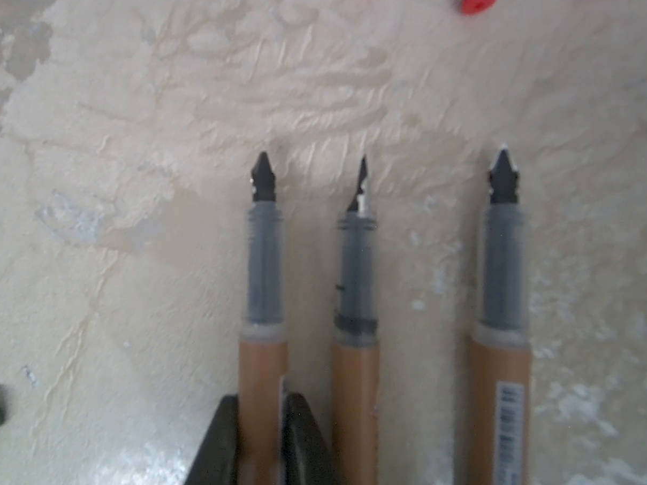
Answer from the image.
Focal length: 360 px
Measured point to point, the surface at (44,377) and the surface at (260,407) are 0.07m apart.
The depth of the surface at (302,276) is 0.10m.
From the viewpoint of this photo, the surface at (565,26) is 0.10m away.
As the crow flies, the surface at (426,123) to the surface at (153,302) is 0.09m.
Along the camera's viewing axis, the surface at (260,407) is 0.08m out.
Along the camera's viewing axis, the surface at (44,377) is 0.10m out.
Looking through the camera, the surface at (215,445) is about 0.08m away.
